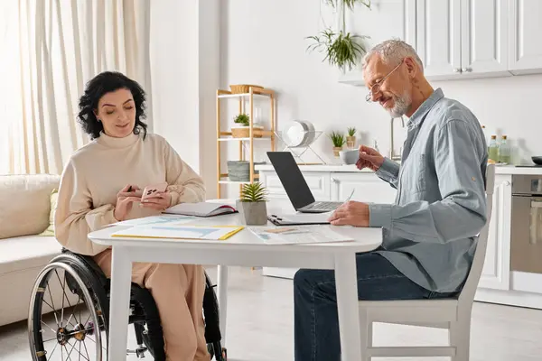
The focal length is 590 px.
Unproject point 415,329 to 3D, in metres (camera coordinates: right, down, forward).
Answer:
(0.76, 0.78, 3.11)

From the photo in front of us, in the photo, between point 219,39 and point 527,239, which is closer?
point 527,239

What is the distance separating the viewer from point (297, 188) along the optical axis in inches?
83.0

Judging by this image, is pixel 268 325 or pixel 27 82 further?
pixel 27 82

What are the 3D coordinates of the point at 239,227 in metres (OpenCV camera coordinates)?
(-0.08, 0.13, 1.62)

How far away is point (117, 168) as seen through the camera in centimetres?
225

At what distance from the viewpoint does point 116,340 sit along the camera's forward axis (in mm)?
1627

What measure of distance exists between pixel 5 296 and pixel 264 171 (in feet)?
6.59

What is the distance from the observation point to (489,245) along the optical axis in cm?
357

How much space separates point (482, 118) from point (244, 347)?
236 cm

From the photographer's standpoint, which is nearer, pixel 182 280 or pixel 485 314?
pixel 182 280

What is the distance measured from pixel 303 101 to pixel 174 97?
115 centimetres

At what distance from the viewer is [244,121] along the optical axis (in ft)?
15.6

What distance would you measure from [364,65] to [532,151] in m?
2.43

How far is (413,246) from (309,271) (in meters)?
0.31

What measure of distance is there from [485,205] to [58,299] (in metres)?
2.47

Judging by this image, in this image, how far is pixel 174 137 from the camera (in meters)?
5.12

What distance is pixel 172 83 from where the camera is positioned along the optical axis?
16.8 feet

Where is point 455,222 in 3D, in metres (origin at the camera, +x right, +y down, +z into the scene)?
(0.47, 0.11, 1.52)

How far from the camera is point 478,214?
1532mm

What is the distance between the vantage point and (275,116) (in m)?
4.91

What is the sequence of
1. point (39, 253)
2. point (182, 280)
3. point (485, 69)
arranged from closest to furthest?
point (182, 280) < point (39, 253) < point (485, 69)

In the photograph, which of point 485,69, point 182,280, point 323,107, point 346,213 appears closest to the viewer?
point 346,213
